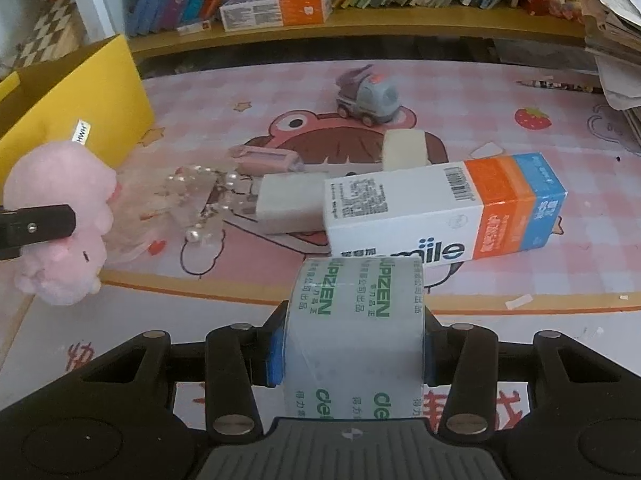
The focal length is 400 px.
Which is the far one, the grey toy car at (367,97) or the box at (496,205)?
The grey toy car
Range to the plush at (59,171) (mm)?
192 mm
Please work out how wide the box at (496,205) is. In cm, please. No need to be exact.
6 cm
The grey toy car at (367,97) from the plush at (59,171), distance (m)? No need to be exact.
0.26 m
